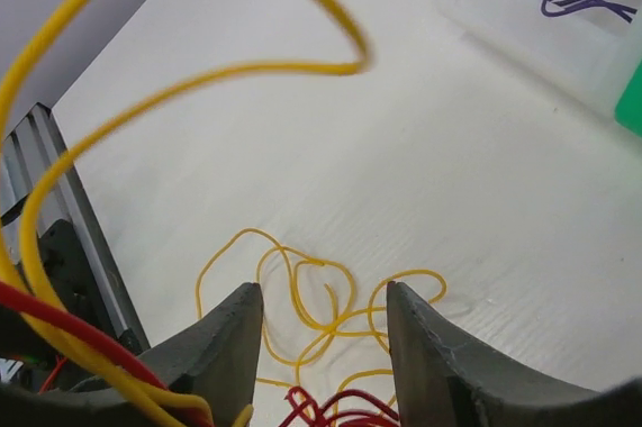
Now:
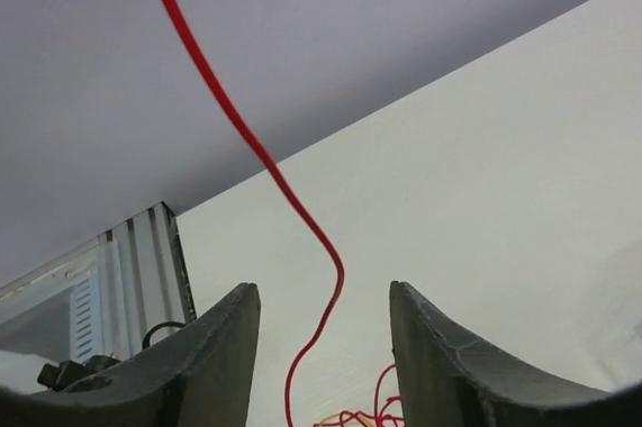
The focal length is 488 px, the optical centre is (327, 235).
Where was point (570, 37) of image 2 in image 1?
out of view
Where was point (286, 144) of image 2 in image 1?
[144, 2]
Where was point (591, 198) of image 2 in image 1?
out of view
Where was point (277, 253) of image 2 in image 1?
[145, 97]
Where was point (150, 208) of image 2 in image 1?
[27, 114]
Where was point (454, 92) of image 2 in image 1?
out of view
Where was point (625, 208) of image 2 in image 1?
out of view
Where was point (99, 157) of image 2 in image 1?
out of view
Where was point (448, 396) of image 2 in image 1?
on the gripper
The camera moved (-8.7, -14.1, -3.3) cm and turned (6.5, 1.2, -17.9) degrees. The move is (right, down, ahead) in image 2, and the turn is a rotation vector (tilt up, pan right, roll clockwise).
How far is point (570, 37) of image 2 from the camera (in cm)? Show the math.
In image 1: out of view, so can't triangulate
Depth by eye ≈ 53.8 cm
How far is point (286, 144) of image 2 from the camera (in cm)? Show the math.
In image 1: (144, 2)
Lens distortion: small
Without the rotation = (144, 2) rotated by (-6.5, -1.2, 17.9) degrees = (211, 21)
Disparity in y = 21 − 144 = -123 px
Pixels from centre = 21 − 235 = -214 px
Depth = (focal length × move down − pixels from centre × move ahead) / disparity = (488 × (-14.1) − (-214) × (-3.3)) / (-123) = (-6880.8 − 706.2) / (-123) = -7587 / (-123) = 61.7 cm
